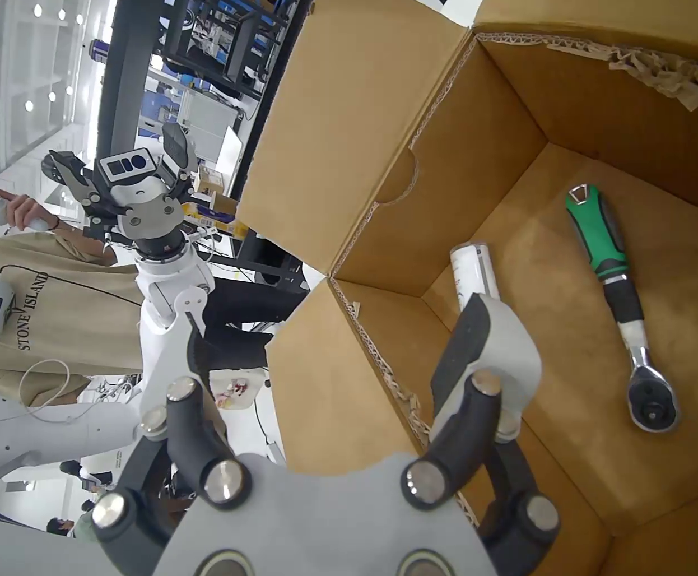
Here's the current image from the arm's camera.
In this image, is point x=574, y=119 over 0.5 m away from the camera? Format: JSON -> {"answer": false}
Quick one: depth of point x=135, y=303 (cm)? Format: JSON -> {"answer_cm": 71.5}
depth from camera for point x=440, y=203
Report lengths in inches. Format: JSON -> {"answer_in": 11.1}
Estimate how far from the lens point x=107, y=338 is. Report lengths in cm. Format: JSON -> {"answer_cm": 66.6}
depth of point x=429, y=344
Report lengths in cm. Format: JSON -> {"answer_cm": 29.4}
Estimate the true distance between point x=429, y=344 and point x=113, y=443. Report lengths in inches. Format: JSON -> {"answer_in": 20.6}
